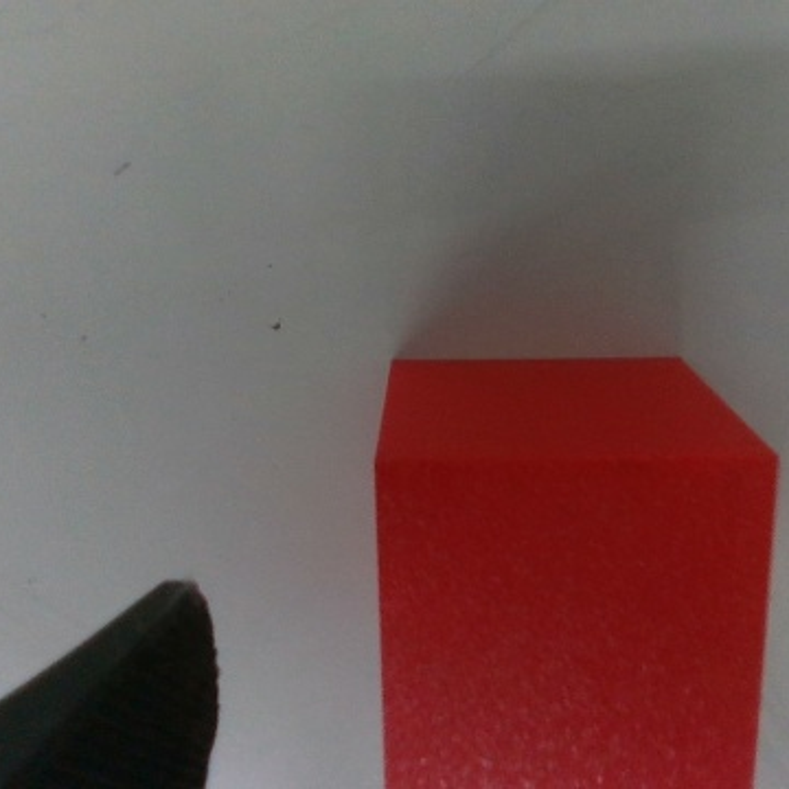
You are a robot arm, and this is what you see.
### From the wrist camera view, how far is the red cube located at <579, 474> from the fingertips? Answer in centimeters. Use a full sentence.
The red cube located at <579, 474> is located 2.4 cm from the end effector's fingertips.

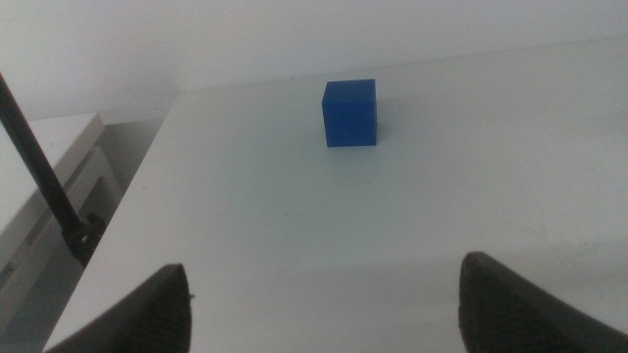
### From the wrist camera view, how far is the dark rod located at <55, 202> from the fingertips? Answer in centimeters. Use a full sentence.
The dark rod located at <55, 202> is located 39.2 cm from the end effector's fingertips.

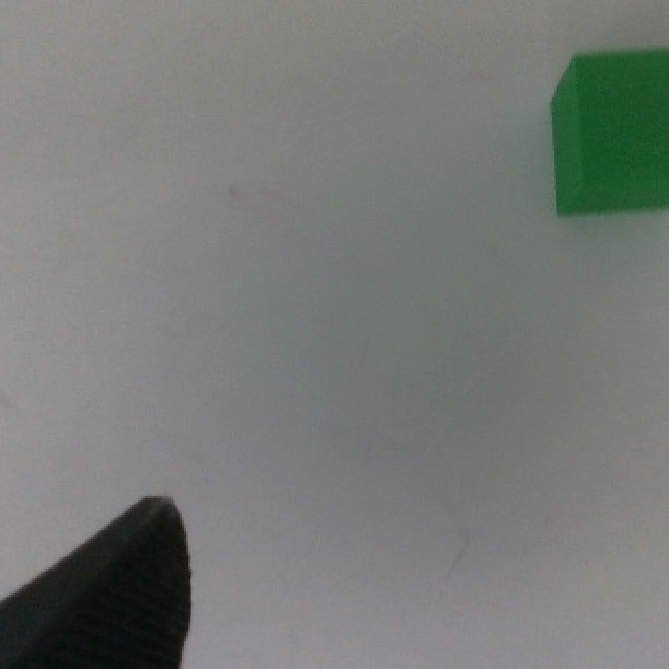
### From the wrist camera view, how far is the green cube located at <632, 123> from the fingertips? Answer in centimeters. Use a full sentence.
The green cube located at <632, 123> is located 22.9 cm from the end effector's fingertips.

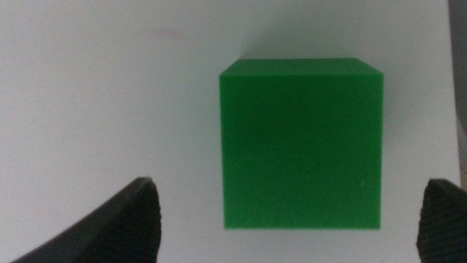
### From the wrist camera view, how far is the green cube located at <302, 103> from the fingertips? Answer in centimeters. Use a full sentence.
The green cube located at <302, 103> is located 3.1 cm from the end effector's fingertips.

